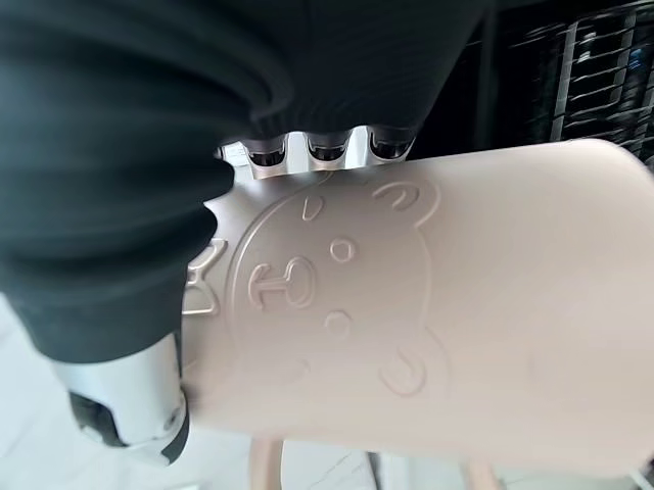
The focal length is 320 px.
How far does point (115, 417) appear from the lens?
2.99 inches

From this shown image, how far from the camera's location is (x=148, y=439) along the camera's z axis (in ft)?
0.269

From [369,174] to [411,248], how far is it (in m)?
0.026

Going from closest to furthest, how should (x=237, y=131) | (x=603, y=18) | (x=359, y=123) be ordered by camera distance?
(x=237, y=131)
(x=359, y=123)
(x=603, y=18)

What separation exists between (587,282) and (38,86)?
105 millimetres

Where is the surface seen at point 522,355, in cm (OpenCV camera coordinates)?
(4.7, 2.1, 7.2)

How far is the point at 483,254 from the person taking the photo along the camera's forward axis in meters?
0.078

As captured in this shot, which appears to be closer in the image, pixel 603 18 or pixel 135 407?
pixel 135 407

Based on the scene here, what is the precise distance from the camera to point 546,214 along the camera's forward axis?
0.076 m

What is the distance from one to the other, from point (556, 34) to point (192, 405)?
17.10 inches

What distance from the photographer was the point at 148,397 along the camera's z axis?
0.249 feet

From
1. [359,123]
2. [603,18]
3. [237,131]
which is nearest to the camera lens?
[237,131]

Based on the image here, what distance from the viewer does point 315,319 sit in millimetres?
84

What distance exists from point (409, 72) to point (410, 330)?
2.28 inches

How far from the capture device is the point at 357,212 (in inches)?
3.46

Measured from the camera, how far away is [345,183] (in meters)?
0.093

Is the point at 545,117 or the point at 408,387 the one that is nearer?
the point at 408,387

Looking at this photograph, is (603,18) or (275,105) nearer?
(275,105)

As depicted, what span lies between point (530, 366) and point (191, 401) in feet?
0.288

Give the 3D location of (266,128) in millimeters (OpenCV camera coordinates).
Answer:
(-11, -34, 83)

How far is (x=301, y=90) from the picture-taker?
71 mm

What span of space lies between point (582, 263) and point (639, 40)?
41.9 cm

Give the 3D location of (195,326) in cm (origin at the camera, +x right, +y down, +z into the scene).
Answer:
(-3.2, 1.9, 9.1)
